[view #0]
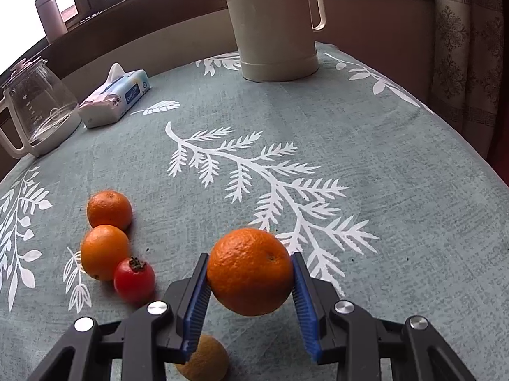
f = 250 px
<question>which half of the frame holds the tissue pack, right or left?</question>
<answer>Left.</answer>
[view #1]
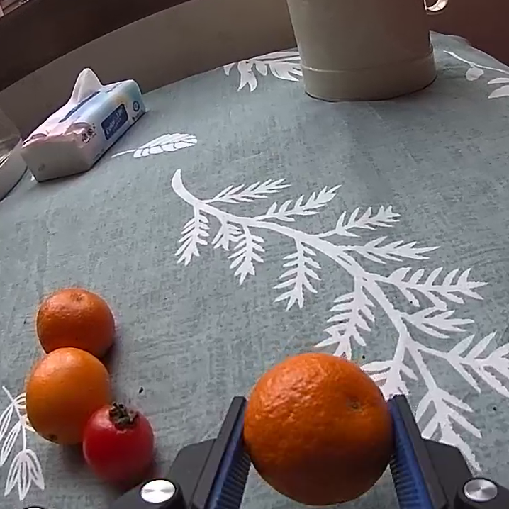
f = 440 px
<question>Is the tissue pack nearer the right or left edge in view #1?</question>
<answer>Left.</answer>
